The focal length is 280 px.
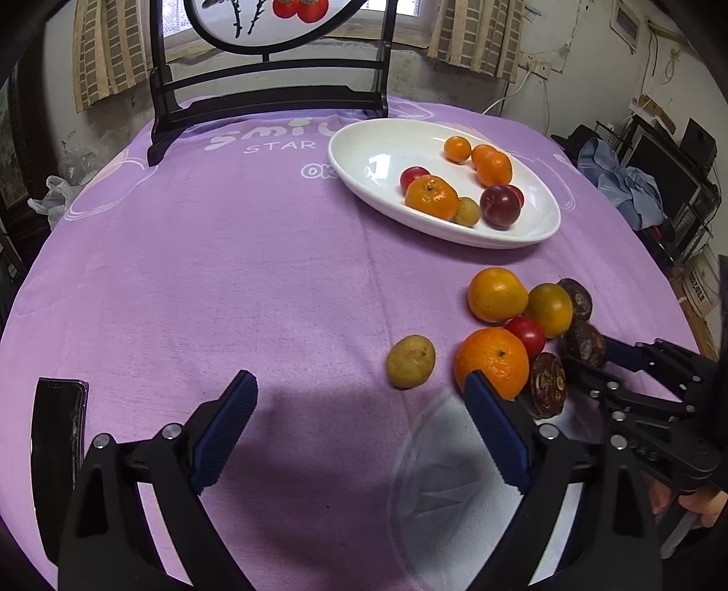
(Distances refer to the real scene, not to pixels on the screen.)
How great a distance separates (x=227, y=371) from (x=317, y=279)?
8.4 cm

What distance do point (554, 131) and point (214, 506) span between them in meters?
1.595

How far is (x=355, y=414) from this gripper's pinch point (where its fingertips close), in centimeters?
2.7

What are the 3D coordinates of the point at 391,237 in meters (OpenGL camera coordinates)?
(0.025, 0.049, -0.218)

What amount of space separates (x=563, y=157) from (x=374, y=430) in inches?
24.94

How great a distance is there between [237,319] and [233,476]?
0.308ft

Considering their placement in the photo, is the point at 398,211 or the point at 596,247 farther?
the point at 596,247

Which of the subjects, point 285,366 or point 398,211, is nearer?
point 285,366

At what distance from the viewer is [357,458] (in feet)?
0.410

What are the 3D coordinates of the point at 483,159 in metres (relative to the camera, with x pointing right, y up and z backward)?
(0.138, 0.156, -0.263)

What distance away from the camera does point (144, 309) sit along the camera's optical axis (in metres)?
0.156

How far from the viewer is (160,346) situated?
14.4 cm

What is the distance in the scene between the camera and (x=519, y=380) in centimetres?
12.8

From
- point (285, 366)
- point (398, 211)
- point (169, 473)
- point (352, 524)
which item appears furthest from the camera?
point (398, 211)

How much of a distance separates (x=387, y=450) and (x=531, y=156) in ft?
1.614

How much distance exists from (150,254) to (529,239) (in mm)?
308

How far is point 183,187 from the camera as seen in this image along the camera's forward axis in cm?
24.1

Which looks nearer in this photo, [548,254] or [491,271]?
[491,271]

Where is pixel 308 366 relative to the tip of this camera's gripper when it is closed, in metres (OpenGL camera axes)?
(-0.028, -0.003, -0.020)

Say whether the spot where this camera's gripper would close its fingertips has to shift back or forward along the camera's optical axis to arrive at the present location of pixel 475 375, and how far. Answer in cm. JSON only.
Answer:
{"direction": "back", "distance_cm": 2.6}

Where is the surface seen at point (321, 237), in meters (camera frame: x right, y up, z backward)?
(-0.029, 0.047, -0.210)

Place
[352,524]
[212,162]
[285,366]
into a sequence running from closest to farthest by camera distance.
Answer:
1. [352,524]
2. [285,366]
3. [212,162]

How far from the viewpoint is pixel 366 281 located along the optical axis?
0.623 feet

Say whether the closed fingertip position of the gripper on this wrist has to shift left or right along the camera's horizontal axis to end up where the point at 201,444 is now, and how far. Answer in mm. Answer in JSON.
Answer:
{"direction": "left", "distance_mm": 47}

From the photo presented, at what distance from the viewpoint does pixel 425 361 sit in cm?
13.6

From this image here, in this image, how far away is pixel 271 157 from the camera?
277mm

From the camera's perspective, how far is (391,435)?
133 mm
